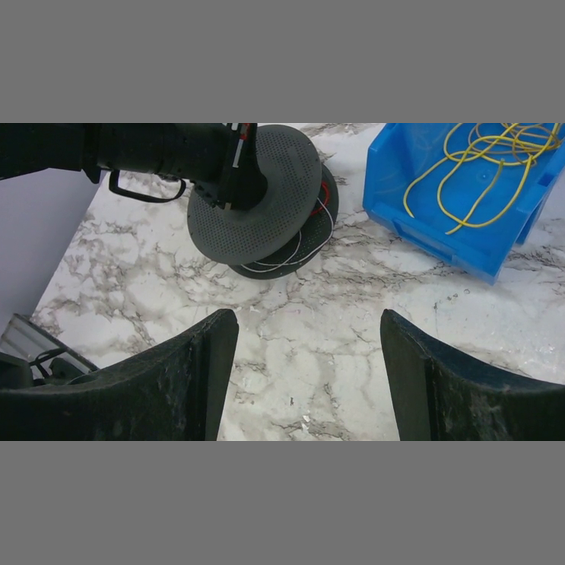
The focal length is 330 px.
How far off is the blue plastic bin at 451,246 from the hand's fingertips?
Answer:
212 millimeters
